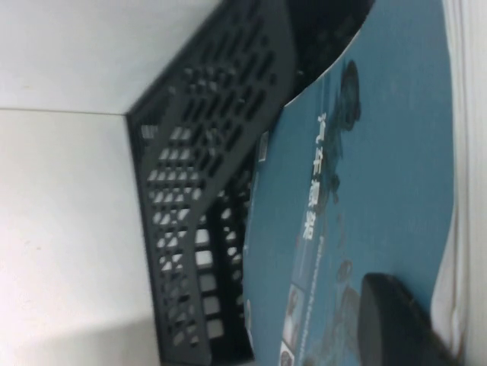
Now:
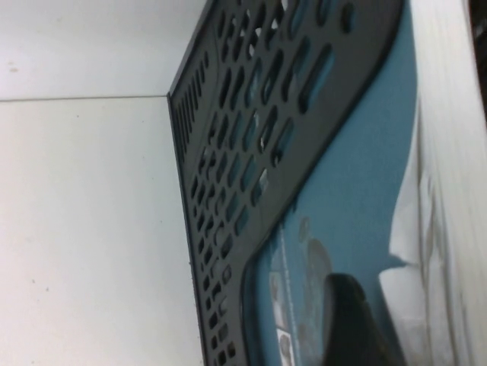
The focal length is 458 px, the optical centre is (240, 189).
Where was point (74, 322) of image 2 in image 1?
[51, 281]
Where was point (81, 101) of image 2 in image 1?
[56, 116]
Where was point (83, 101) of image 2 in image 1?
[57, 116]
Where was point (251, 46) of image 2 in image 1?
[205, 86]
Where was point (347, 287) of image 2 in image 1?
on the gripper
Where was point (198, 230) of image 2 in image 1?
[153, 208]
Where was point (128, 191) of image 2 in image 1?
[91, 185]
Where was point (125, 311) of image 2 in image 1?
[90, 274]
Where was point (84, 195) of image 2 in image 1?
[58, 186]
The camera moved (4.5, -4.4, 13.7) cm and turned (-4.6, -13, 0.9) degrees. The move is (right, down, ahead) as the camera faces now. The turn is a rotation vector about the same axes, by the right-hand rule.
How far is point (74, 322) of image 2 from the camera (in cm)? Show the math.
Match in image 1: (51, 281)
Lens distortion: small
Without the rotation = (51, 281) rotated by (4.6, 13, -0.9) degrees = (167, 241)
Parallax in x = 167 - 74 = 93 px
Pixels from centre = 167 - 240 = -73 px
Depth = (focal length · move right - pixels from centre · move ahead) / parallax = (458 · 4.5 - (-73) · 13.7) / 93 = (2061 - (-1000.1)) / 93 = 3061.1 / 93 = 32.9 cm
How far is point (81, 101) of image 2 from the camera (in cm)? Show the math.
Match in image 1: (56, 116)
Lens distortion: small
Without the rotation = (56, 116) rotated by (4.6, 13, -0.9) degrees = (165, 85)
Parallax in x = 165 - 81 = 84 px
Pixels from centre = 165 - 240 = -75 px
Depth = (focal length · move right - pixels from centre · move ahead) / parallax = (458 · 4.5 - (-75) · 13.7) / 84 = (2061 - (-1027.5)) / 84 = 3088.5 / 84 = 36.8 cm
